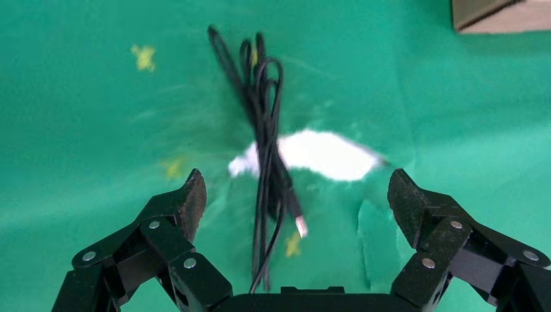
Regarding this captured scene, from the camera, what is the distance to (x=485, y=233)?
97 millimetres

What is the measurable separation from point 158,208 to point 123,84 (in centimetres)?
10.3

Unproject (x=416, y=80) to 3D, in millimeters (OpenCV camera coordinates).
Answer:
(102, -57, 205)

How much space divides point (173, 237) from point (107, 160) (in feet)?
0.359

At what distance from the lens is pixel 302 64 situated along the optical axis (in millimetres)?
192

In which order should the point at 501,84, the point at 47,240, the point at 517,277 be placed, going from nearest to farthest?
1. the point at 517,277
2. the point at 47,240
3. the point at 501,84

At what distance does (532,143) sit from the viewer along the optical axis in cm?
22.1

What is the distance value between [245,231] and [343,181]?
7.5 centimetres

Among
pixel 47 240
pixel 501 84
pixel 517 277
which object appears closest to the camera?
pixel 517 277

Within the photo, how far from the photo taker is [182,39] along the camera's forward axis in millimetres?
179

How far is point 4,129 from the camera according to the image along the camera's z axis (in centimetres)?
16.3

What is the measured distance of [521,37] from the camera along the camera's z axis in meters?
0.220

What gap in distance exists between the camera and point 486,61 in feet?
0.705

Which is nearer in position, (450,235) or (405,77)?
(450,235)

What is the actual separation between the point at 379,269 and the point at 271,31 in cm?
18.1

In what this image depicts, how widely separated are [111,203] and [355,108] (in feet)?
0.559

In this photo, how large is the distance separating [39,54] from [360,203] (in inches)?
8.75

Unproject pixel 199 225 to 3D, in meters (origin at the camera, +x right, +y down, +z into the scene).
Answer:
(-0.050, 0.042, 0.181)

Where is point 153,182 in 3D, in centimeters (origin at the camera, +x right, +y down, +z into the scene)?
(-7.7, 1.5, 17.6)

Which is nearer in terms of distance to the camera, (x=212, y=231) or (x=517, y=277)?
(x=517, y=277)

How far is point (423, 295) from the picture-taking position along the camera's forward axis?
2.71 inches

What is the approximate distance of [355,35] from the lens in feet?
0.648

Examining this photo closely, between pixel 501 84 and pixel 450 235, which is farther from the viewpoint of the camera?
pixel 501 84
